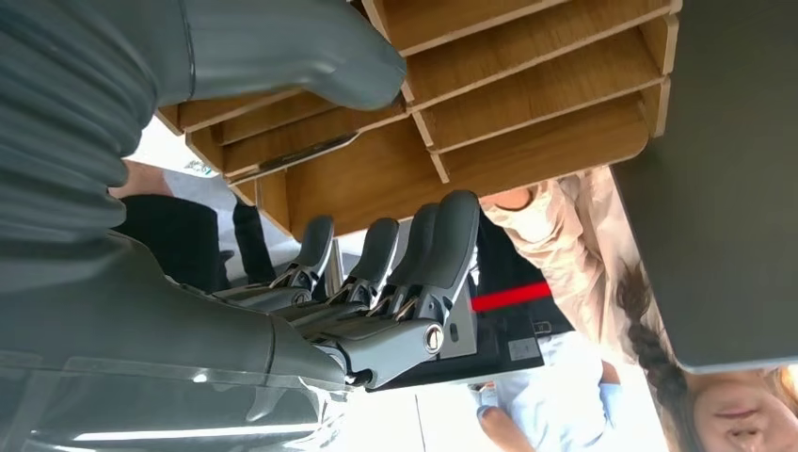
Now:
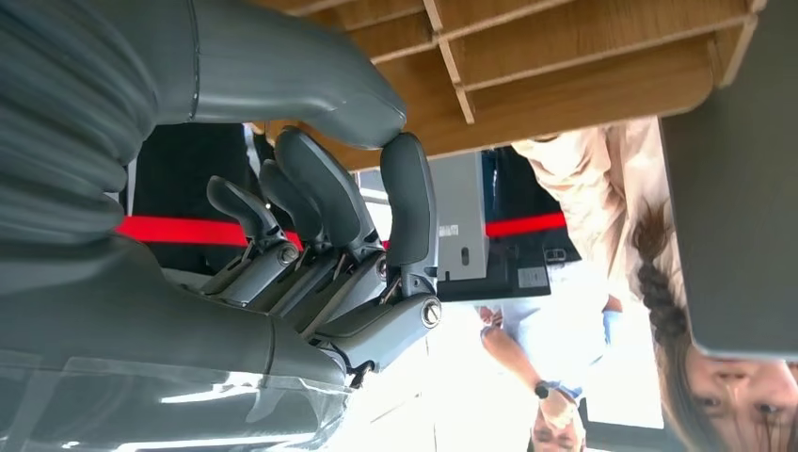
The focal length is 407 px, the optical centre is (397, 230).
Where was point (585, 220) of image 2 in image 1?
[568, 285]
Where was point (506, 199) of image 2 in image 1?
[489, 274]
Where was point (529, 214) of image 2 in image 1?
[513, 286]
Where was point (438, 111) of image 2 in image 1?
[416, 176]
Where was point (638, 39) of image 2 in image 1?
[579, 100]
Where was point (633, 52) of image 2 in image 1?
[578, 114]
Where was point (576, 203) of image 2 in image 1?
[556, 269]
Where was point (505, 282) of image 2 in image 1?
[497, 356]
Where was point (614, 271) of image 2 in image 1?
[604, 334]
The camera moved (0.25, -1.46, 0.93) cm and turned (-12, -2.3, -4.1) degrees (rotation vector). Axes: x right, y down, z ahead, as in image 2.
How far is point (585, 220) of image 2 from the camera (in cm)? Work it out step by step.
In image 1: (568, 285)
Lens distortion: small
Corrected for the turn = (568, 285) rotated by (12, 2.3, 4.1) degrees = (584, 212)
Parallax in y = 212 − 220 = -8 px, too small to triangulate
Depth ≈ 72.8 cm
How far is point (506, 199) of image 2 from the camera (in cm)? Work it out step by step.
In image 1: (489, 274)
Lens distortion: small
Corrected for the turn = (489, 274) rotated by (12, 2.3, 4.1) degrees = (506, 196)
Parallax in y = 196 − 199 = -3 px, too small to triangulate
Depth ≈ 127.0 cm
